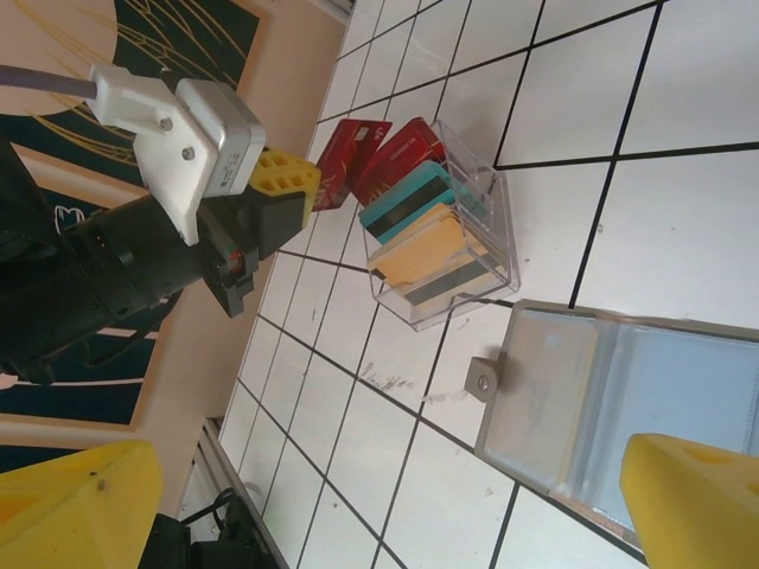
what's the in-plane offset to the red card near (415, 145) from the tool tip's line Right 2.3 centimeters / up 1.6 centimeters.
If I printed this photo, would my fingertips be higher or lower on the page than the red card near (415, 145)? Lower.
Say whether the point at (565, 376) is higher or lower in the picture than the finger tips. Higher.
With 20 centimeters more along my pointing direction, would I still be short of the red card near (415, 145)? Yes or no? Yes.
